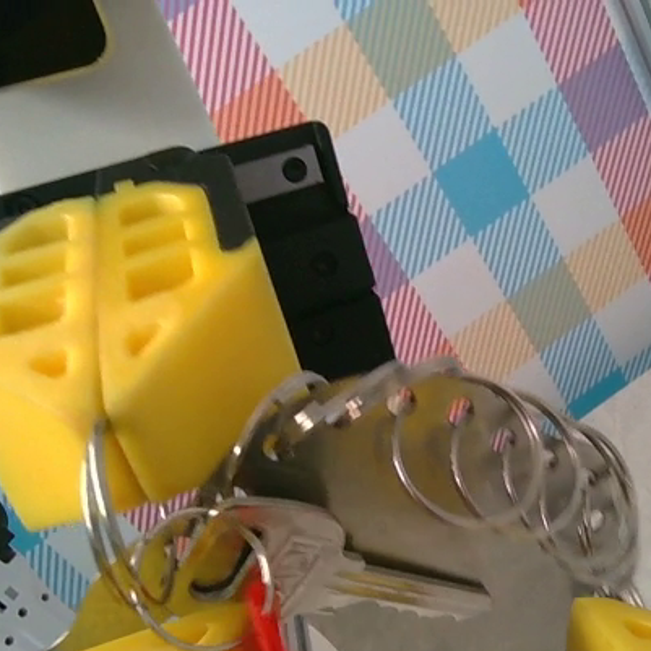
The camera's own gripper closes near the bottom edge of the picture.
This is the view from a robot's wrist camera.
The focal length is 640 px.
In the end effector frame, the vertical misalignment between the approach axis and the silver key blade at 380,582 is 6mm up.
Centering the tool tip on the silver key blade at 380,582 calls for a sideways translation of 5mm to the left.
